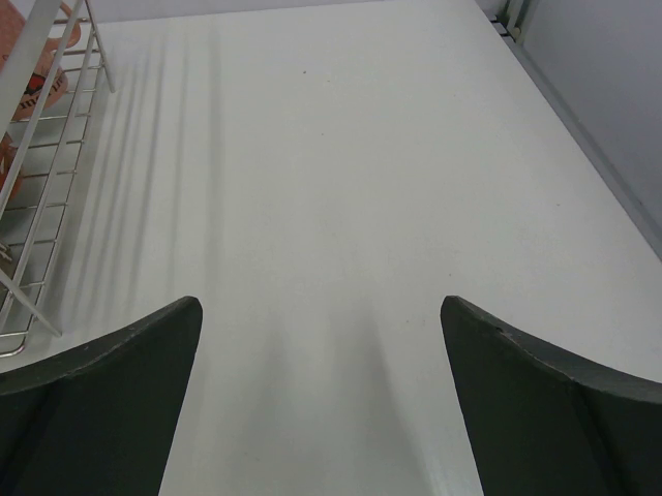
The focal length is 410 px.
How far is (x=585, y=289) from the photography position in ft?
0.824

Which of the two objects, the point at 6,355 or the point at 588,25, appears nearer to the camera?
the point at 6,355

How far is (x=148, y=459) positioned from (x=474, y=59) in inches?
16.45

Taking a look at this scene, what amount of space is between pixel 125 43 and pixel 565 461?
1.573ft

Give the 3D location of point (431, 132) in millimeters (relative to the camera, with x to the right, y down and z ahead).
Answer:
(82, -97, 330)

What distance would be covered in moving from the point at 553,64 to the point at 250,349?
41.2 centimetres

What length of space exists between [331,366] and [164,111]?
26.2 centimetres

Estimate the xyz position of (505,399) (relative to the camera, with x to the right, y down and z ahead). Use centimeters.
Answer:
(4.3, 3.6, 9.9)

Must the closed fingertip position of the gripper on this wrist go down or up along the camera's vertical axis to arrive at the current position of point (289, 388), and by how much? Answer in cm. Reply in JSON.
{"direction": "down", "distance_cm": 5.3}

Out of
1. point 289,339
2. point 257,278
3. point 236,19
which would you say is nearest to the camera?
point 289,339

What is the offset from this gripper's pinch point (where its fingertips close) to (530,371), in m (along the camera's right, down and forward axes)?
(0.047, 0.006, -0.062)

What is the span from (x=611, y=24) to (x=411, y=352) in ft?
1.110

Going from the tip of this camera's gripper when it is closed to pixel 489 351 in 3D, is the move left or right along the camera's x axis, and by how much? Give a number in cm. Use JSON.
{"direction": "right", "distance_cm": 4.6}

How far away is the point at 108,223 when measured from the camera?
27.8cm

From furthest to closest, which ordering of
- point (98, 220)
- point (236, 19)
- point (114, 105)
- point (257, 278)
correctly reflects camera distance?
1. point (236, 19)
2. point (114, 105)
3. point (98, 220)
4. point (257, 278)

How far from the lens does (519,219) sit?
28.1cm

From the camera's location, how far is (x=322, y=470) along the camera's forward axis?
19.5 cm

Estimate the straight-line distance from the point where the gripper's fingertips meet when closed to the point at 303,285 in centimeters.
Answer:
10.4

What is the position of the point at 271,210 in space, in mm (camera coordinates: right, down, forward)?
(-42, -29, 285)

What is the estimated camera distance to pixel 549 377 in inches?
3.15

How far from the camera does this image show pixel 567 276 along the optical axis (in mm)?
256

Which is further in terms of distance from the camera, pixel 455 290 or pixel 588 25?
pixel 588 25

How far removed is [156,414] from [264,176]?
0.717 feet

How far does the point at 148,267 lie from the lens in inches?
10.17

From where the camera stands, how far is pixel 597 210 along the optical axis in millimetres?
286

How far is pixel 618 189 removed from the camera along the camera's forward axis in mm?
323

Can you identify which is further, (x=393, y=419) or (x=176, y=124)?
(x=176, y=124)
